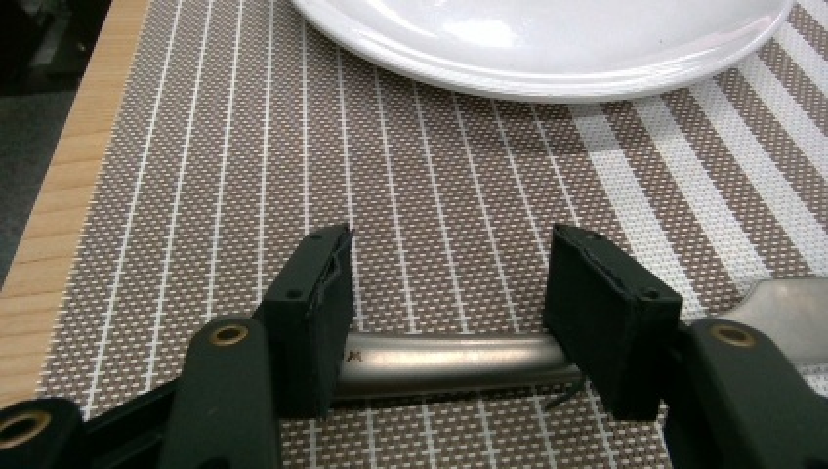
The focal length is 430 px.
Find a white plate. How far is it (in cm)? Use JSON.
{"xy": [553, 51], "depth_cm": 15.5}
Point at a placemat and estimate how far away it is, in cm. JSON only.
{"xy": [280, 141], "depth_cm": 13.7}
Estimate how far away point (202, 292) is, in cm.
11.2
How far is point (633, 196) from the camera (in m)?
0.126
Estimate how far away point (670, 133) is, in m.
0.138
